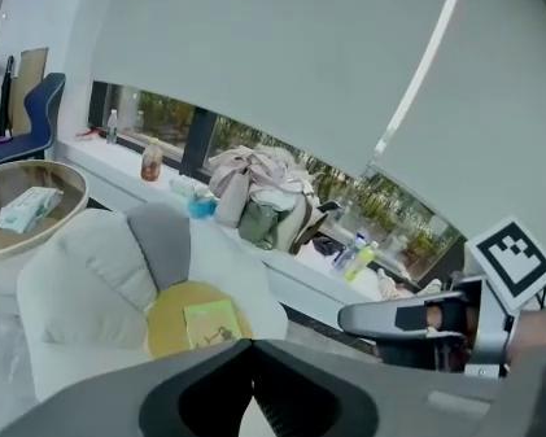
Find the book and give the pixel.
213,320
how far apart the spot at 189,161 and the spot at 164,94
38.6 cm
